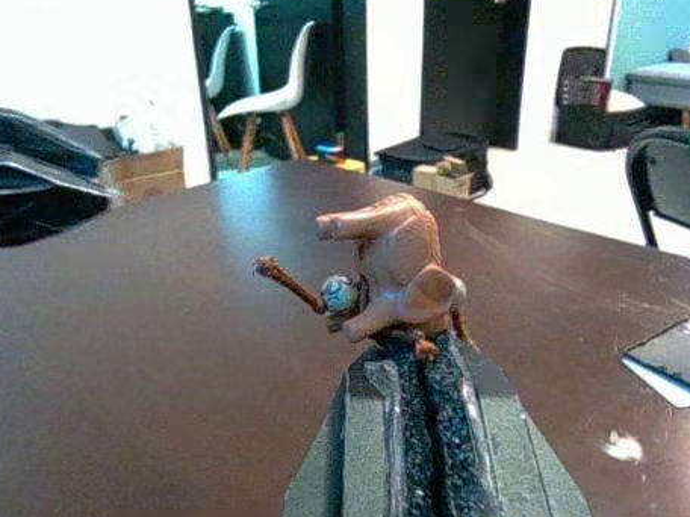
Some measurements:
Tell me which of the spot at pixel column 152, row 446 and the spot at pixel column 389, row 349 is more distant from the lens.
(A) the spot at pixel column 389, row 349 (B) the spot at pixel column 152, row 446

B

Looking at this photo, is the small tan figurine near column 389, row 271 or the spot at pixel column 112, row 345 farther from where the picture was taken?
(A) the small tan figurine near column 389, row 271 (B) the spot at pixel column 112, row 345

B

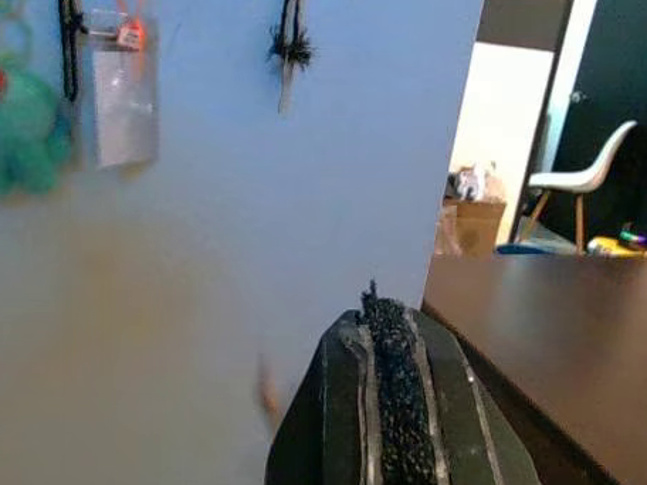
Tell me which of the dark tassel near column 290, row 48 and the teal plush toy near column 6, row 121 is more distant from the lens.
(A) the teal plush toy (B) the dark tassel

B

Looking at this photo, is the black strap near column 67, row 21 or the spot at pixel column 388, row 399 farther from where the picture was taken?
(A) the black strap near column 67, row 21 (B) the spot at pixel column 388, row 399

A

